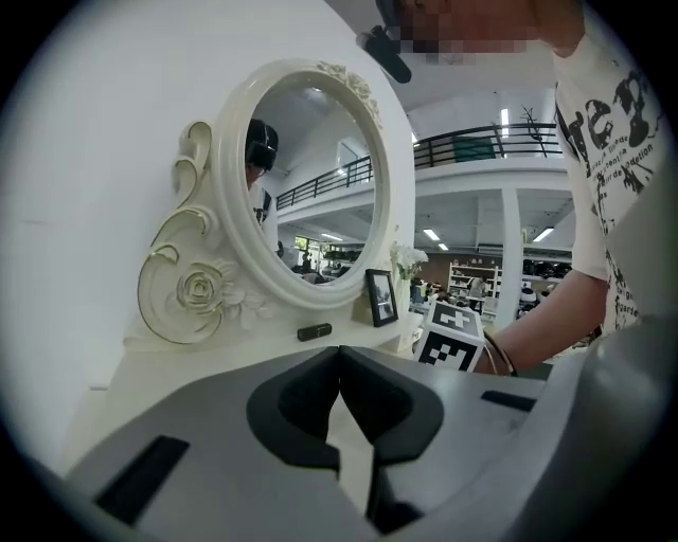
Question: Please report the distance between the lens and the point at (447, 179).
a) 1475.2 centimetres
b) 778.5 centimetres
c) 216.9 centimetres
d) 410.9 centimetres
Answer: c

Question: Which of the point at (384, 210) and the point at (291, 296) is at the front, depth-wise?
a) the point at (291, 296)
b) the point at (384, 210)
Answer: a

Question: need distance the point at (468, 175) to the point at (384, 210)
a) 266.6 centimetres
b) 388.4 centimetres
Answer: a

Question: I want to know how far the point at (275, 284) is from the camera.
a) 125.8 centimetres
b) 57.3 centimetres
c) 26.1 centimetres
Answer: c

